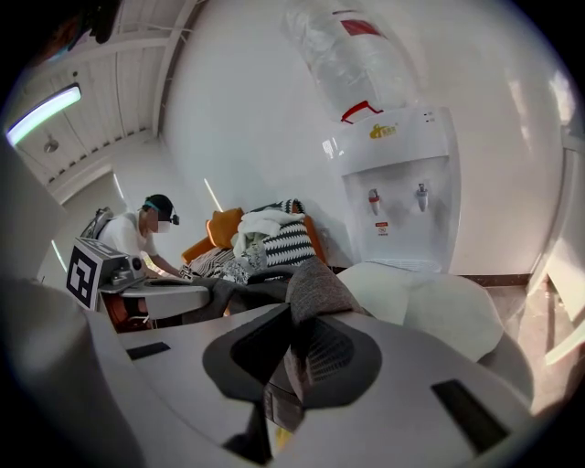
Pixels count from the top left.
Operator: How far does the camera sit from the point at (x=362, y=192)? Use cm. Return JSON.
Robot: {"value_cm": 30.5}
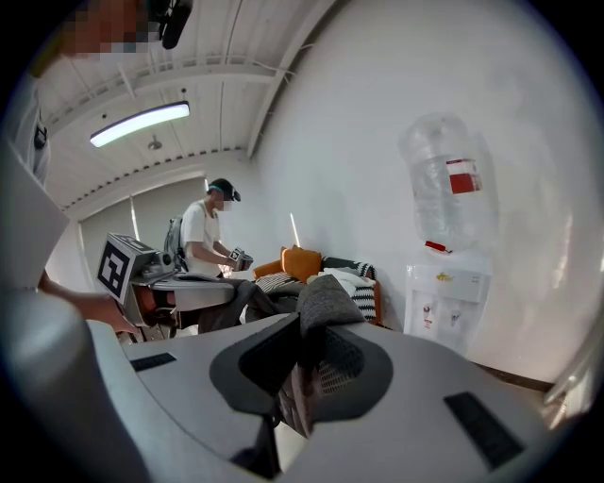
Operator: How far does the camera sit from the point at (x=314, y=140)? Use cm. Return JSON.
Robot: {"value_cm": 109.9}
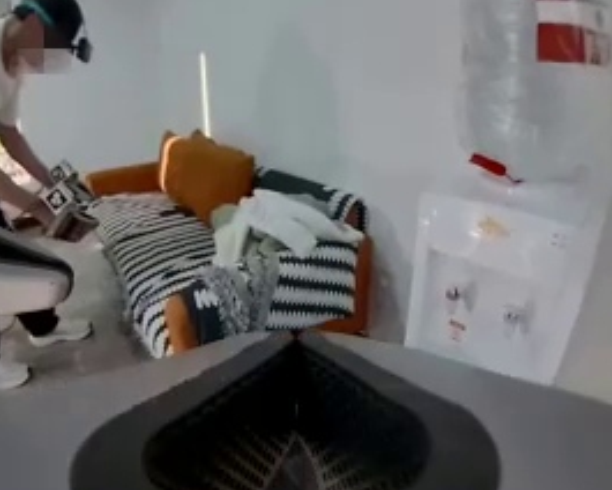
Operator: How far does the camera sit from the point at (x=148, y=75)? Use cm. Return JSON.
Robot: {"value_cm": 228.8}
